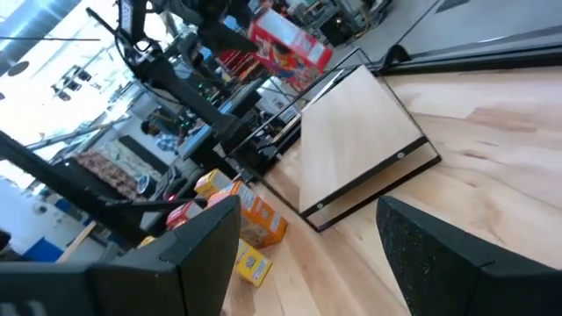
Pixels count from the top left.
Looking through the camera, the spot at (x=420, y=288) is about 8 centimeters away.
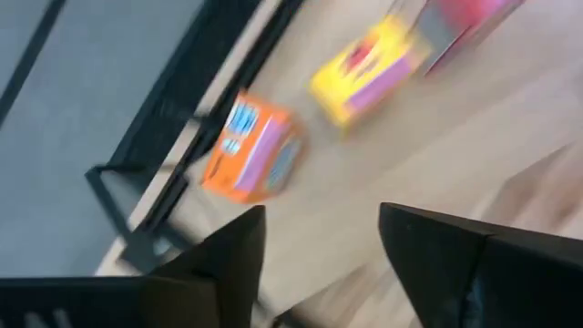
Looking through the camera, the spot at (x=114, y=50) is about 128 centimeters away.
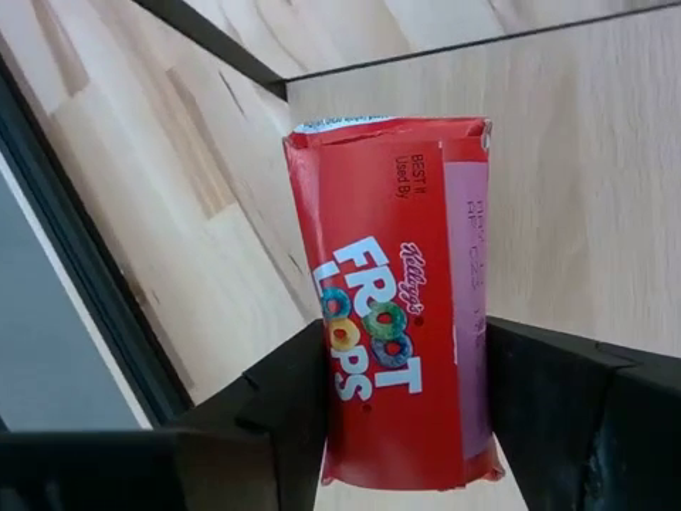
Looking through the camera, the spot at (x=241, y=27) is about 28 centimeters away.
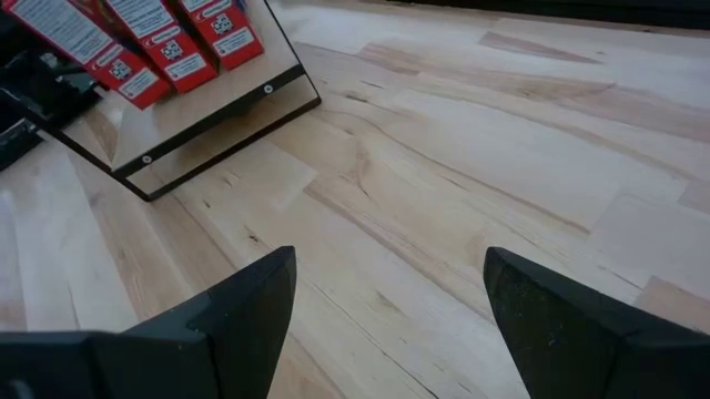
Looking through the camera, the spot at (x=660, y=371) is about 5 centimeters away.
